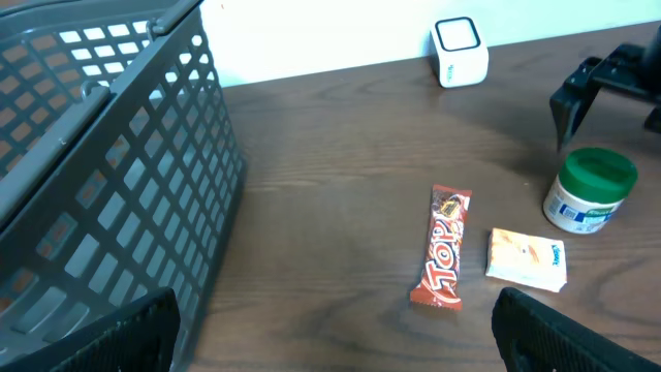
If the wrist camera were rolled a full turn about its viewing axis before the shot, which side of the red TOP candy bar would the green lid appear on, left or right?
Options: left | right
right

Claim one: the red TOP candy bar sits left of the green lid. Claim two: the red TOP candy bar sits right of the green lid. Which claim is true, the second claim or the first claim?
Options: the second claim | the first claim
the first claim

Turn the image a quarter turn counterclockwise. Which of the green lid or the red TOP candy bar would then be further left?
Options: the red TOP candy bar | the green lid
the green lid

